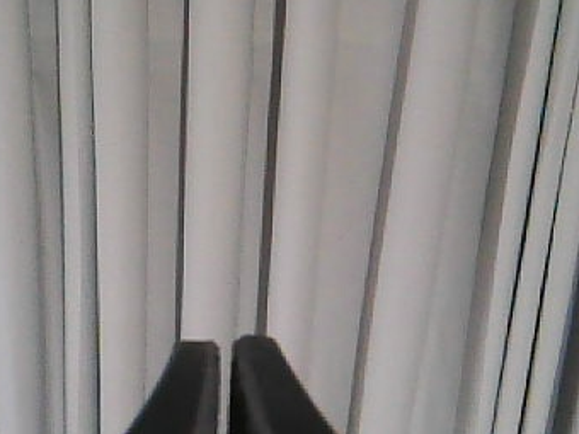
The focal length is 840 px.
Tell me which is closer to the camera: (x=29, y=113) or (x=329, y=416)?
(x=29, y=113)

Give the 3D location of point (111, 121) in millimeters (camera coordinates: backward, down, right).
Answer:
(-975, -112, -208)

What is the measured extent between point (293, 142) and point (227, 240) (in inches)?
6.06

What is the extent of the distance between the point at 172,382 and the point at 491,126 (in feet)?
3.392

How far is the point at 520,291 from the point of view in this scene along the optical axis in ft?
3.723

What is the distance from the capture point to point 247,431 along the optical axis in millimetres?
90

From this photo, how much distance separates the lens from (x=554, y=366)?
114.9 centimetres

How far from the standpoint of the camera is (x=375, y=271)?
1.081 m

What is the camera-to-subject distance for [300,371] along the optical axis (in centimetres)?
113.5

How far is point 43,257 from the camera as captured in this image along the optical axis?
1.059 m

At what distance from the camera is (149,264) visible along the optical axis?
107.2cm

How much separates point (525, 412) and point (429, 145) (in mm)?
393

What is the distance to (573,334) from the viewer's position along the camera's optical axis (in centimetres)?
118.9

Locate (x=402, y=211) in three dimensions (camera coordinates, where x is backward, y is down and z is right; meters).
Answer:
(-1.037, -0.006, 0.138)

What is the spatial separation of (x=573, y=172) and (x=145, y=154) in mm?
524

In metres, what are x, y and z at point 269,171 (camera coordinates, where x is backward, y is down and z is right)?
(-1.086, -0.059, -0.024)

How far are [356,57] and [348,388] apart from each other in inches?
17.99

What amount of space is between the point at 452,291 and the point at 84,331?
0.477 metres

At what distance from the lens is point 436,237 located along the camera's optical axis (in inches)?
42.07
